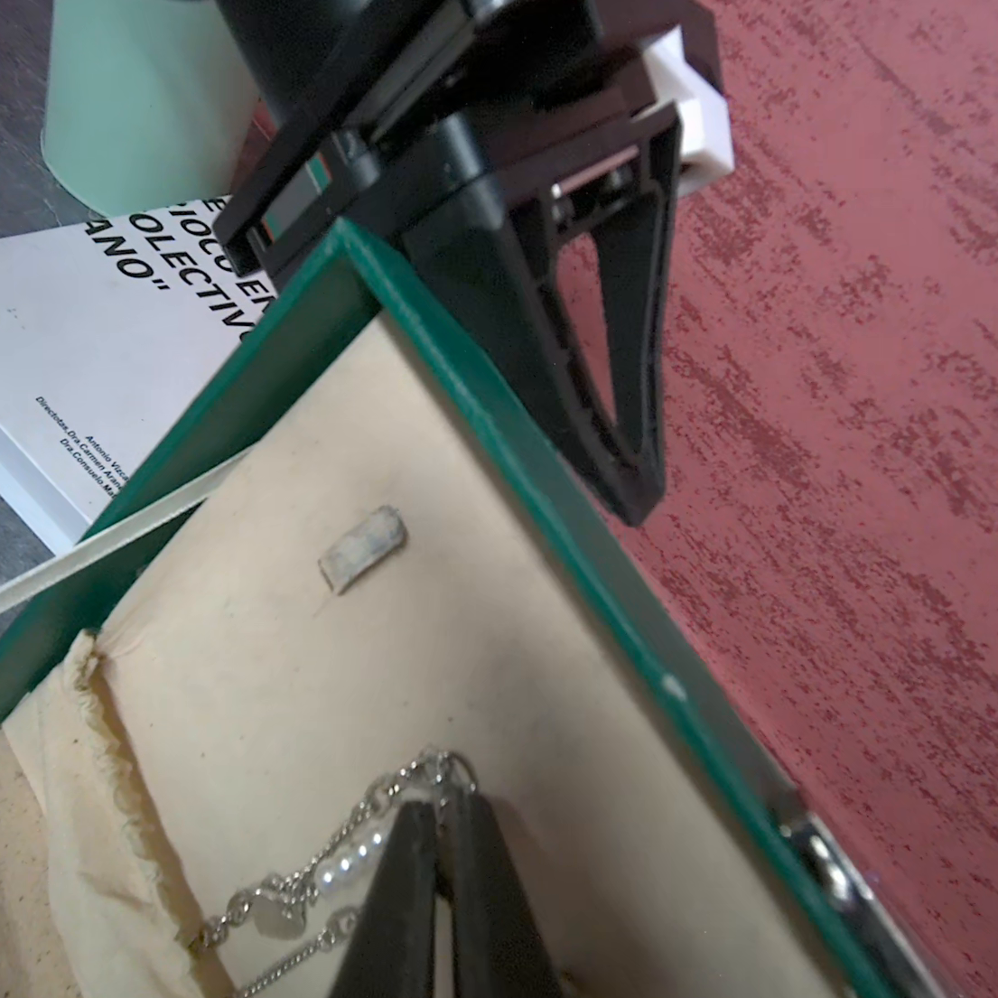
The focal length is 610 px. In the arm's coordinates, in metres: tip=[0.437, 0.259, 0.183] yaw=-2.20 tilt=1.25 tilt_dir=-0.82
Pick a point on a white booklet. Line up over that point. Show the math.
White booklet: pixel (51, 350)
Spot straight below the gripper: (348, 878)
Error right in the picture: about -0.114 m
Error up in the picture: about 0.172 m
Picture right, in the arm's axes = (cos(yaw), sin(yaw)) = (cos(-2.20), sin(-2.20)) = (-0.589, -0.808)
Picture up, in the arm's axes = (-sin(yaw), cos(yaw)) = (0.808, -0.589)
Move = error right * picture right + error up * picture up = -0.114 * (-0.589, -0.808) + 0.172 * (0.808, -0.589) = (0.206, -0.009) m
Goal = tip + move = (0.437, 0.259) + (0.206, -0.009) = (0.643, 0.250) m
Distance to move = sqrt(0.206^2 + (-0.009)^2) = 0.206 m
Lined up before the move (within 0.02 m)? 0.206 >= 0.02, so no
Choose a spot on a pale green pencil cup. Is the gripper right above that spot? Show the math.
Pale green pencil cup: pixel (134, 79)
Spot straight below the gripper: (348, 878)
Error right in the picture: about -0.136 m
Error up in the picture: about 0.313 m
Picture right, in the arm's axes = (cos(yaw), sin(yaw)) = (cos(-2.20), sin(-2.20)) = (-0.589, -0.808)
Picture up, in the arm's axes = (-sin(yaw), cos(yaw)) = (0.808, -0.589)
Move = error right * picture right + error up * picture up = -0.136 * (-0.589, -0.808) + 0.313 * (0.808, -0.589) = (0.333, -0.074) m
Goal = tip + move = (0.437, 0.259) + (0.333, -0.074) = (0.770, 0.185) m
Distance to move = sqrt(0.333^2 + (-0.074)^2) = 0.341 m
Lined up (within 0.02 m)? 0.341 >= 0.02, so no
